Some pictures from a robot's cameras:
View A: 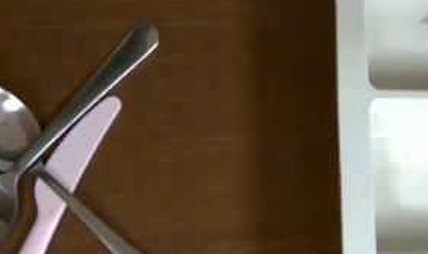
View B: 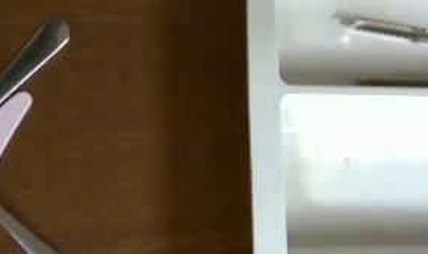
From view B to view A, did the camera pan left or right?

Left

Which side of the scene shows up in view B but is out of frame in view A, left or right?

Right

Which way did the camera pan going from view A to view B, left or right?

Right

